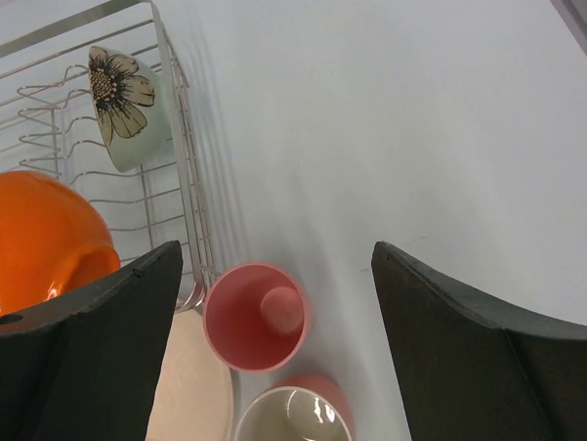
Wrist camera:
**Which is closer to the hand's fingertips, the white plate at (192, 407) or the orange bowl at (36, 242)?**
the orange bowl

**left or right to line up w/ the painted flower?**
left

**How far sideways must you move the gripper to be aligned with the pink cup at (258, 313)?**
1.6 cm to the left

**Still short of the pink cup at (258, 313) after the jaws advance 20 cm straight ahead?**
no

